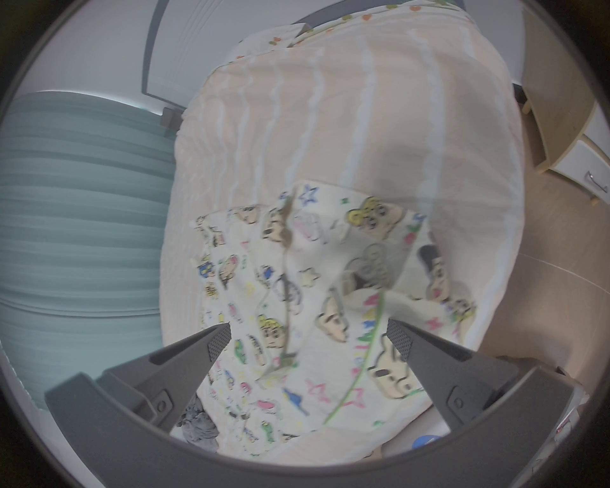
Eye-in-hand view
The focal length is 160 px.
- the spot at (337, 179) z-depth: 6.4 in
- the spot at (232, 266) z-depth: 10.0 in
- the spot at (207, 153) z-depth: 14.9 in
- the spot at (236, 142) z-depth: 11.0 in
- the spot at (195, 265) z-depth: 12.6 in
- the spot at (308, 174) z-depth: 7.3 in
